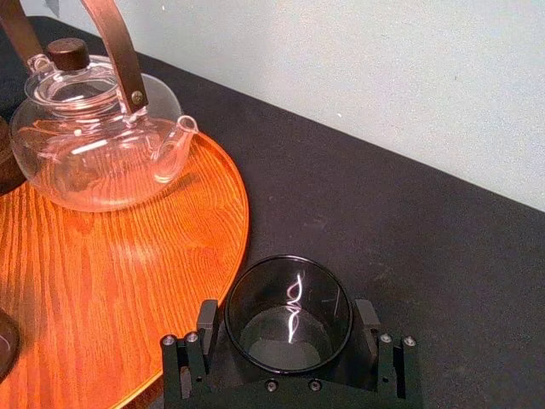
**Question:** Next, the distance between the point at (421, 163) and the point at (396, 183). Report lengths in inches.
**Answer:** 2.0 in

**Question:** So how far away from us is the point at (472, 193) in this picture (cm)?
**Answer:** 32.0 cm

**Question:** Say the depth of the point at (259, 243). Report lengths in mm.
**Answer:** 277 mm

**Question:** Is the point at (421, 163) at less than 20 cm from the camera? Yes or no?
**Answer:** no

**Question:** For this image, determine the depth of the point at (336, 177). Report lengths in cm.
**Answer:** 33.6 cm

